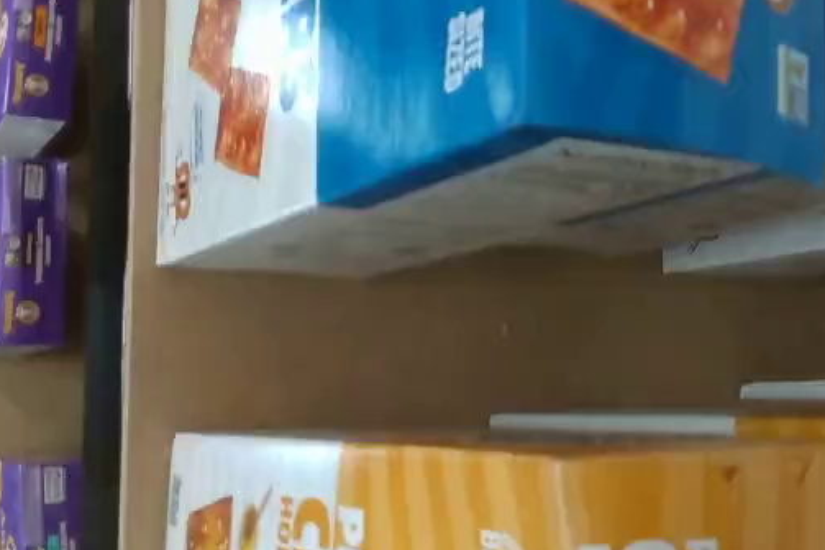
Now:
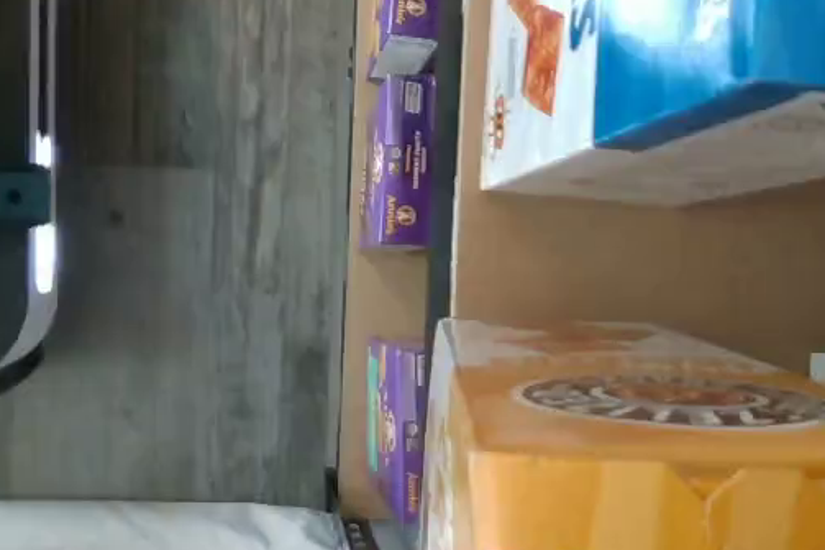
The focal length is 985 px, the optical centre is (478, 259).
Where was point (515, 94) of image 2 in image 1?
[206, 160]
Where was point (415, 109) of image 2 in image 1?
[38, 194]
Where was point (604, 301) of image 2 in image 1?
[294, 379]
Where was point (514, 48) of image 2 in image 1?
[201, 114]
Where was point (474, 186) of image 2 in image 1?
[149, 262]
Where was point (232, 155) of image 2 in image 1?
out of view
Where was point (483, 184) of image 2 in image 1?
[159, 259]
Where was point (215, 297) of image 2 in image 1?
out of view
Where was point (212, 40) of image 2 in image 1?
out of view
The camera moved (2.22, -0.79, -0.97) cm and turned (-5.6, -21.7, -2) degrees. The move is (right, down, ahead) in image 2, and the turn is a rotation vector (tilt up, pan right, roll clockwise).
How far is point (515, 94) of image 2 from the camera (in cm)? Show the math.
In image 1: (206, 160)
Lens distortion: small
Without the rotation = (206, 160) rotated by (5.6, 21.7, 2) degrees = (590, 62)
Disparity in x = 590 − 515 = 75 px
Pixels from centre = 590 − 478 = 112 px
Depth = (focal length × move right − pixels from centre × move ahead) / disparity = (985 × 2.22 − 112 × (-0.97)) / 75 = (2186.7 − (-108.64)) / 75 = 2295.34 / 75 = 30.6 cm
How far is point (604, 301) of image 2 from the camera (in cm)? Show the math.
In image 1: (294, 379)
Lens distortion: small
Without the rotation = (294, 379) rotated by (5.6, 21.7, 2) degrees = (669, 281)
Disparity in x = 669 − 604 = 65 px
Pixels from centre = 669 − 478 = 191 px
Depth = (focal length × move right − pixels from centre × move ahead) / disparity = (985 × 2.22 − 191 × (-0.97)) / 65 = (2186.7 − (-185.27)) / 65 = 2371.97 / 65 = 36.5 cm
